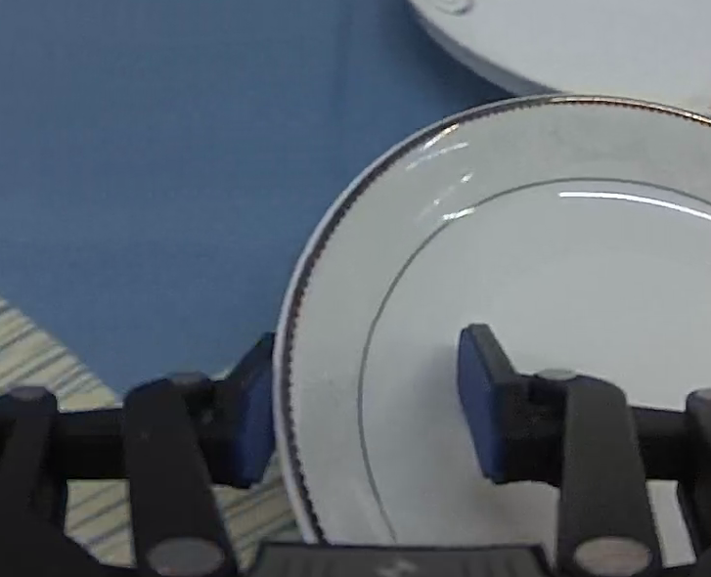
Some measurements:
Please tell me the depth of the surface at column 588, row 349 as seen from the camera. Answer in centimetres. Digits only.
17.8
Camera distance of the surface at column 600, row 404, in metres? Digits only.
0.097
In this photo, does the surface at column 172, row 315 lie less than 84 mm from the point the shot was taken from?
No
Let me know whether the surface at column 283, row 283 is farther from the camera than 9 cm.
Yes
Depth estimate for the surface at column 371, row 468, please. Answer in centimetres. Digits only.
14.7
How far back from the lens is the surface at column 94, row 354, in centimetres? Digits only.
19.8
